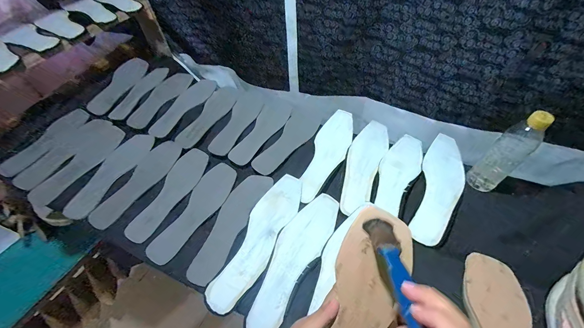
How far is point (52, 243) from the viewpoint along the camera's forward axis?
0.824m

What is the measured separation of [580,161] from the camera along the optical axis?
67.8 centimetres

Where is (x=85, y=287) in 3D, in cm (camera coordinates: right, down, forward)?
(-83.1, 49.9, 105.1)

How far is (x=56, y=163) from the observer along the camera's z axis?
26.72 inches

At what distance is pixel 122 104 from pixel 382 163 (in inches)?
29.90

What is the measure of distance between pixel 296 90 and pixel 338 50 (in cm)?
20.1

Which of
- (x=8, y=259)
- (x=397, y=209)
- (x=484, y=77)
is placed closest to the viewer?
(x=397, y=209)

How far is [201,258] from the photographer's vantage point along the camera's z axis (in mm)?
489

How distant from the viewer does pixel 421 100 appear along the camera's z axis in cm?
72.4

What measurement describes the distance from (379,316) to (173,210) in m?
0.452

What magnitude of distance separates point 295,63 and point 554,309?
760 mm

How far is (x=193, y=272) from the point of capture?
1.547ft

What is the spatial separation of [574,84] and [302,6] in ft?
2.056

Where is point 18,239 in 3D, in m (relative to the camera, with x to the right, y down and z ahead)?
(-0.856, 0.236, 0.819)

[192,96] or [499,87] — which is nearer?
[499,87]

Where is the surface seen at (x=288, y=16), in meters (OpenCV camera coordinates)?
(-0.008, -0.391, 0.691)

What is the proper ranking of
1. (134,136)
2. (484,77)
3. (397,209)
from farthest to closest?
(134,136), (484,77), (397,209)

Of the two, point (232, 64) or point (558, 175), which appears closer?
point (558, 175)

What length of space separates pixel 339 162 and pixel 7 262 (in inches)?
40.57

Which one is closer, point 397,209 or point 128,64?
point 397,209

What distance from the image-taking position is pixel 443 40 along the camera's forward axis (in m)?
0.607

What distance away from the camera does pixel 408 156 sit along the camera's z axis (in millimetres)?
603

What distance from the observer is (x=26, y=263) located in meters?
0.797
